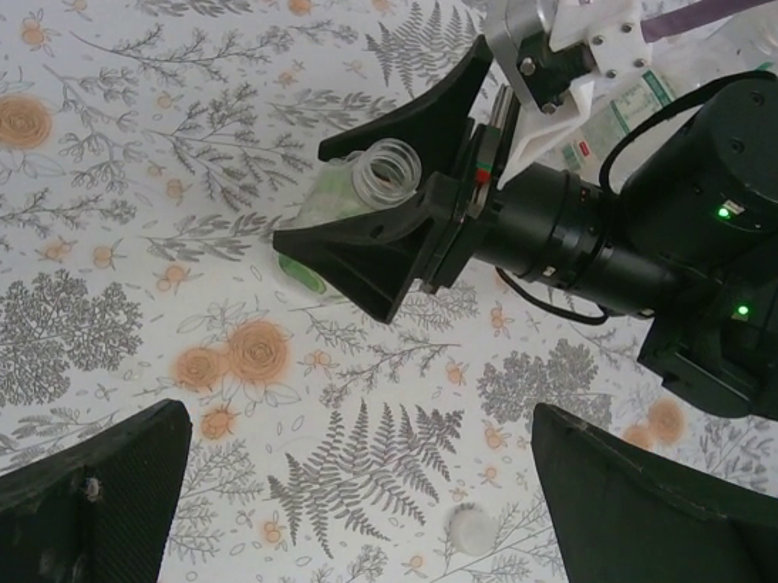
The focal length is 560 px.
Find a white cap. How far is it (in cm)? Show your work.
Location: (474, 529)
Edges: (473, 506), (473, 555)
Apparent size = 555 - 506 = 49 px
Actual size ≈ 3.4 cm
Depth = focal length × actual size / apparent size = 560 × 3.4 / 49 = 38.9 cm
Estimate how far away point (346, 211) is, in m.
0.315
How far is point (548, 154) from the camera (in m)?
0.500
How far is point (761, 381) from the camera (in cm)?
26.1
